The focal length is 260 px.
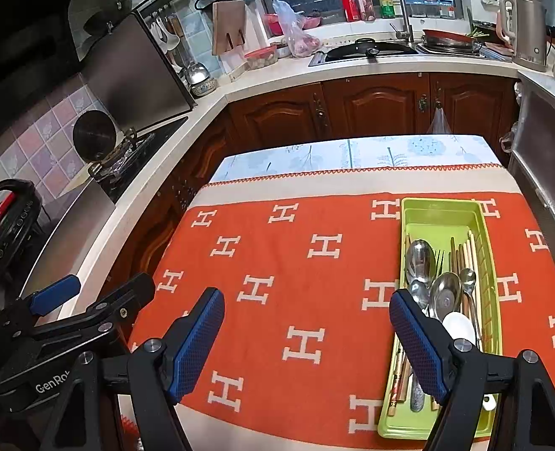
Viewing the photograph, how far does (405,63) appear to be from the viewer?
0.63 metres

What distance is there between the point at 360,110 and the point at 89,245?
89.2 centimetres

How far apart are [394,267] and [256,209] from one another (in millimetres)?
275

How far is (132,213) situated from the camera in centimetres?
49.2

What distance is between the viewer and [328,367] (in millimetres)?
261

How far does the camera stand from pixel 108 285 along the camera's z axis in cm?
42.6

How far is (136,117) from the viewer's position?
36.08 inches

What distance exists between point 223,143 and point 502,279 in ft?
2.93

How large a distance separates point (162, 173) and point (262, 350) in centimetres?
47.7

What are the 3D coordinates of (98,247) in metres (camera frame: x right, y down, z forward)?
(-0.358, 0.042, 0.424)

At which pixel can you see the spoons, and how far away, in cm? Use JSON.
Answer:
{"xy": [419, 260], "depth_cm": 27.6}

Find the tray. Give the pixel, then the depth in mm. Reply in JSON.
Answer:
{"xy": [485, 258], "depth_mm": 242}

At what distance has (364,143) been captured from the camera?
0.55 m

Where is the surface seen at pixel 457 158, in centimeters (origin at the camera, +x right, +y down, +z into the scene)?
(36.3, -14.0, 42.3)

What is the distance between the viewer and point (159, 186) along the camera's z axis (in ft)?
1.87

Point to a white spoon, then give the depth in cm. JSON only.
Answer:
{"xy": [457, 325], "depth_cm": 22.0}

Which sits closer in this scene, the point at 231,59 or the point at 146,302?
the point at 146,302

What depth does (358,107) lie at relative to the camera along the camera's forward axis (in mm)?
800

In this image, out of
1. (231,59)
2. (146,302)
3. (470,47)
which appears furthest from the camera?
(231,59)

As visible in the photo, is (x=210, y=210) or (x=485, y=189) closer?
(x=485, y=189)
